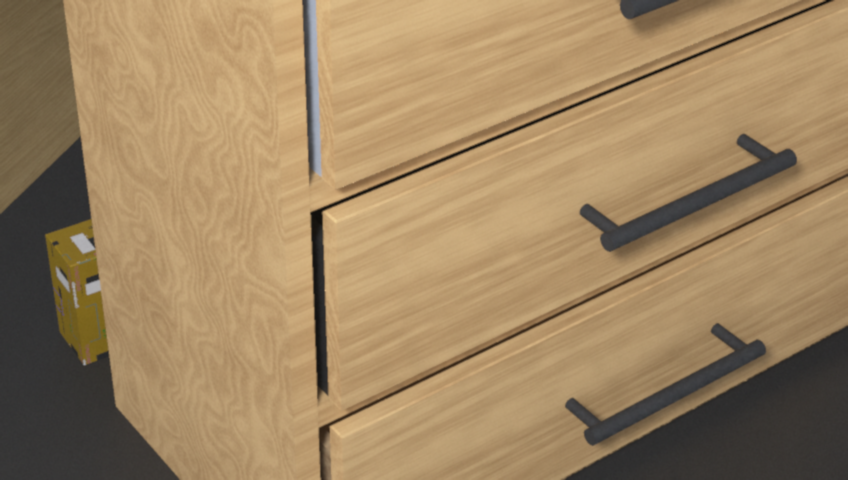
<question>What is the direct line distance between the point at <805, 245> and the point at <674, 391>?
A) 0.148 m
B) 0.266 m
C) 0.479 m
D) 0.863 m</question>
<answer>A</answer>
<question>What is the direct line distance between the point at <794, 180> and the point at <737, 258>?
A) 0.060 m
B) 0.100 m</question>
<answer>A</answer>
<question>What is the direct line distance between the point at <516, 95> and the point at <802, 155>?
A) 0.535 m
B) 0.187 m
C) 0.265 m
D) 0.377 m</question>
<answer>C</answer>
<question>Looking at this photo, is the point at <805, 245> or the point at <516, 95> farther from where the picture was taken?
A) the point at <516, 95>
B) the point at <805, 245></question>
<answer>B</answer>
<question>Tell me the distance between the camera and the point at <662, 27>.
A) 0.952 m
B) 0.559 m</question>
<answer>A</answer>
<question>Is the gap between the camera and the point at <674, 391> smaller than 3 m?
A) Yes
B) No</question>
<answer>A</answer>
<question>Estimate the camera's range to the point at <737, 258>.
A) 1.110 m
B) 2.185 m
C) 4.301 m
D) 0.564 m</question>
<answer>A</answer>
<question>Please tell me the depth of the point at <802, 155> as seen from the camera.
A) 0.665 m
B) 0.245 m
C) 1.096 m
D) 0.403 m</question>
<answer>C</answer>
